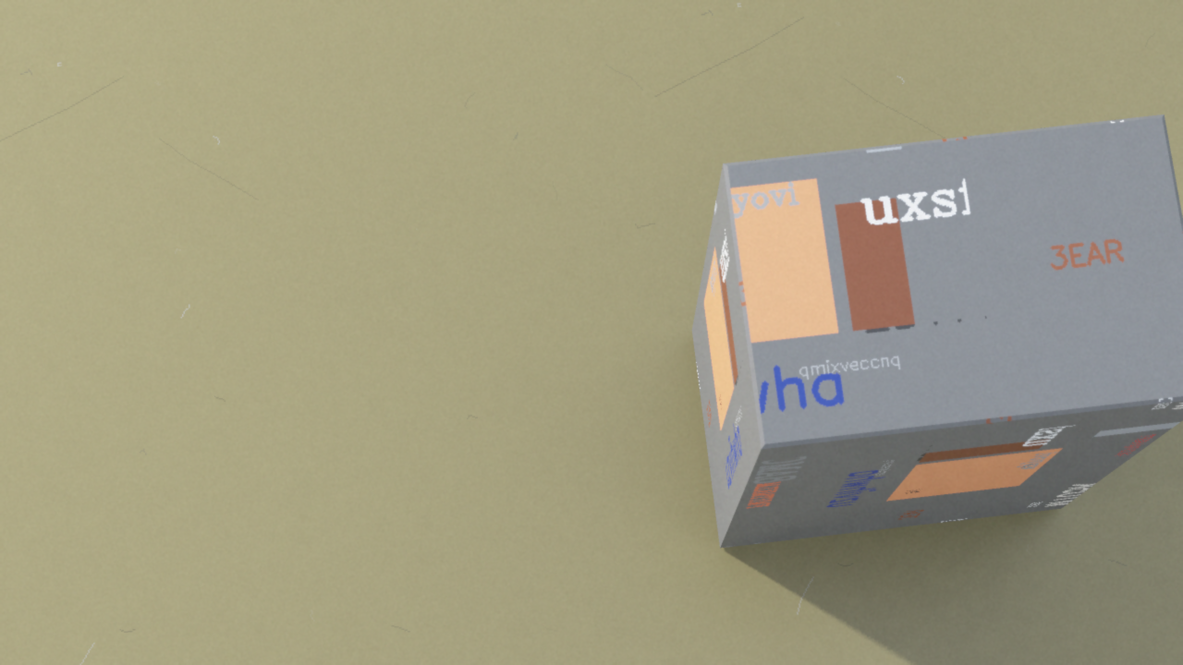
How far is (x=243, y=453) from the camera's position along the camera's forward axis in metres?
0.61

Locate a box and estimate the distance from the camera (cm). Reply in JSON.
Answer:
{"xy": [938, 327], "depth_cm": 45.8}

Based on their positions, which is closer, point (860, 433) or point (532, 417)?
point (860, 433)

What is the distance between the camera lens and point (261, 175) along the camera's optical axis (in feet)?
2.06

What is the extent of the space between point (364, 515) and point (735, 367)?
15.2 cm

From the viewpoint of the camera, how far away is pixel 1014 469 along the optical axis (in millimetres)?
523

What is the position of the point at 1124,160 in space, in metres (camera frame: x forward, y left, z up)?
(0.466, -0.108, 0.035)

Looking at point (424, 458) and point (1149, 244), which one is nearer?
point (1149, 244)

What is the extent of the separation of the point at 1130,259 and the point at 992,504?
5.26 inches

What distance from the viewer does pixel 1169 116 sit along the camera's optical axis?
0.63 meters

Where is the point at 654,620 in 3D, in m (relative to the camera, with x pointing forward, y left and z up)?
(0.600, -0.017, -0.076)

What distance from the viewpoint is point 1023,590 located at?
0.60m

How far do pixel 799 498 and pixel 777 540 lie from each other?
0.08 meters

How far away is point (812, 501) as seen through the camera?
53.7 centimetres

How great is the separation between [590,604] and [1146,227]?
0.661ft

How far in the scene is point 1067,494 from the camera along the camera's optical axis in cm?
57.9

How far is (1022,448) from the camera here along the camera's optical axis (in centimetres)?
49.3
